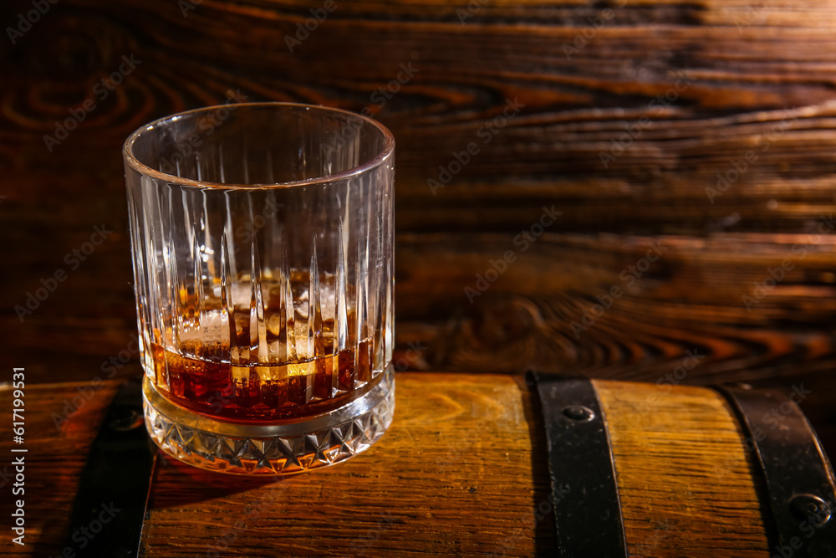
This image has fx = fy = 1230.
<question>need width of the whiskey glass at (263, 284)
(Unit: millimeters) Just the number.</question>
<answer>81</answer>
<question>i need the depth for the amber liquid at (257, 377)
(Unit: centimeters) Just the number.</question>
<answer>37.8</answer>
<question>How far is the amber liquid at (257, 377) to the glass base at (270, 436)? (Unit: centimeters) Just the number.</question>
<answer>2.2</answer>
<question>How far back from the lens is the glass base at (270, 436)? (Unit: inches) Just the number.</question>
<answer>15.3</answer>
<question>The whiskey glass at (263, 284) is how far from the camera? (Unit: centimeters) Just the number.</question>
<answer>39.5</answer>
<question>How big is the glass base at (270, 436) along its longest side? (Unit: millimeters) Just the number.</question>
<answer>77</answer>
